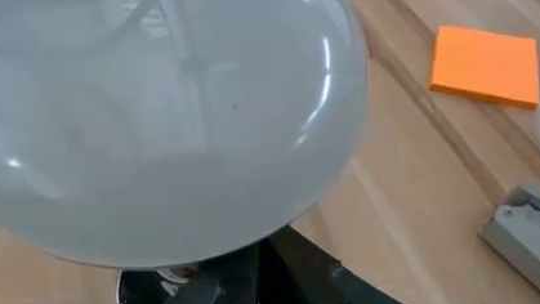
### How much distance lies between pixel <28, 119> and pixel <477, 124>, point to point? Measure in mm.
~322 mm.

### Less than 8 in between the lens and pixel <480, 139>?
No.

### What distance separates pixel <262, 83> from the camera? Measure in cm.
~9.2 cm.

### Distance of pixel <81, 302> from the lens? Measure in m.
~0.239 m.

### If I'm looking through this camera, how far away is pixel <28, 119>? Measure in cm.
~8.4 cm.

